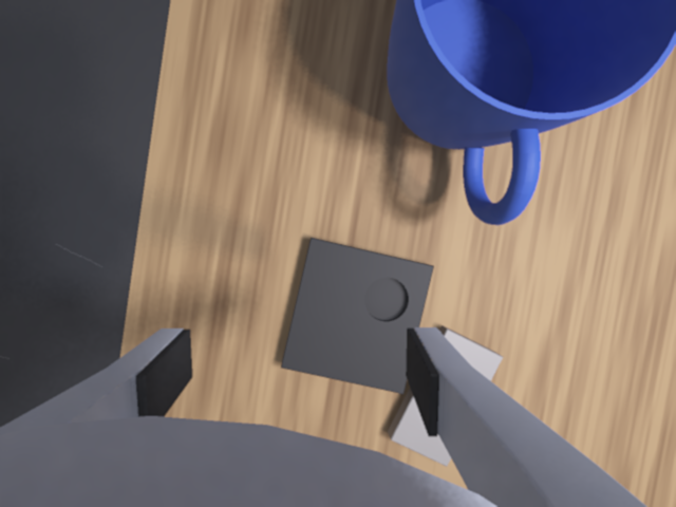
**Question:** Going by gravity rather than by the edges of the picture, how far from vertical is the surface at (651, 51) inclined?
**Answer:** 0 deg

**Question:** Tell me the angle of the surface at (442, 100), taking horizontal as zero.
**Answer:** 88 deg

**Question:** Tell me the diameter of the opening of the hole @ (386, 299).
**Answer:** 0.024 m

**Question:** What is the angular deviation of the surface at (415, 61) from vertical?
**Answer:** 2 deg

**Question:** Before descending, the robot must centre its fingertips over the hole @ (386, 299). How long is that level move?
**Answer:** 0.043 m

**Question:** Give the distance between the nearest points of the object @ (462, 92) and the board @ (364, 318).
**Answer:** 0.039 m

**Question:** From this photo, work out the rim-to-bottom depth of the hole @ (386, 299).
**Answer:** 0.004 m

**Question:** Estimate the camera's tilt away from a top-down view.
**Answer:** 4 deg

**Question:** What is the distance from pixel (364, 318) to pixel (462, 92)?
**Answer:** 0.131 m

